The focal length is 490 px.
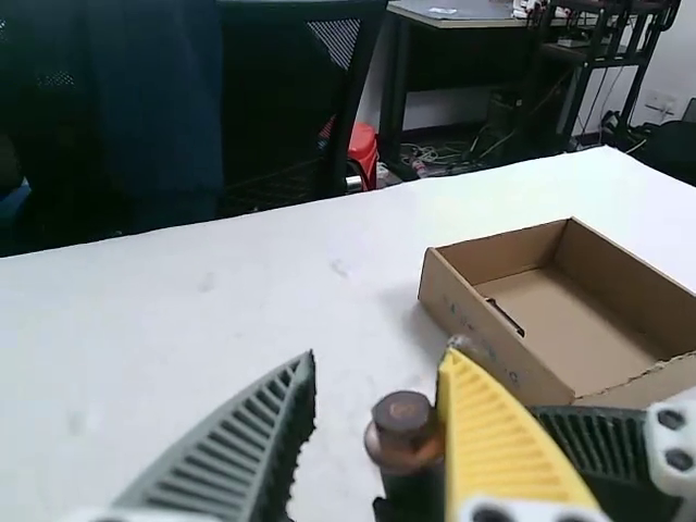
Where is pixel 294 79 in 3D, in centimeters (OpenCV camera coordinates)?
(-7.9, -26.2, 70.2)

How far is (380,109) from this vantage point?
2.55m

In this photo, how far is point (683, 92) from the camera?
100.38 inches

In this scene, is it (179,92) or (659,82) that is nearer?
(179,92)

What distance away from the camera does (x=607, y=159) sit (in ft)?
2.41

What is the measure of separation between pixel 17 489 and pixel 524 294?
40.5cm

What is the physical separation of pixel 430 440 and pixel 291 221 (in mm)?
425

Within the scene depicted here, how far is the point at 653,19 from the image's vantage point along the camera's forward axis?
2.14 meters

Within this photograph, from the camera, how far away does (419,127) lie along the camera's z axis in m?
2.75

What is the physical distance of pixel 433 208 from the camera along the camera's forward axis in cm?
54.5

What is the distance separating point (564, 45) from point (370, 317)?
88.10 inches

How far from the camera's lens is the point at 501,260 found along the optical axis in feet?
1.46

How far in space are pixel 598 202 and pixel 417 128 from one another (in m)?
2.23

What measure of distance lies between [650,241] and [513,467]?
566 mm

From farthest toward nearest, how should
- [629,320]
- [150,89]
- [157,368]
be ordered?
[150,89] → [629,320] → [157,368]

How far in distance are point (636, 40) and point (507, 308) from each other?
234.7 centimetres

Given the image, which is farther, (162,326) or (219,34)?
(219,34)

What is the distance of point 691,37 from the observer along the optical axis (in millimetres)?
2455

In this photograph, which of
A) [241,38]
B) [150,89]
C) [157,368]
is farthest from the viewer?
[241,38]

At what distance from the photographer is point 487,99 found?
9.235 feet

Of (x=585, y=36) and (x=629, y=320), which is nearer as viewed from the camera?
(x=629, y=320)

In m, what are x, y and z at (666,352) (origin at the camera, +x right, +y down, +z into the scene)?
(0.261, 0.073, 0.405)

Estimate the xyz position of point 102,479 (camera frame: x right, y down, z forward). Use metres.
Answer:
(-0.143, 0.124, 0.284)
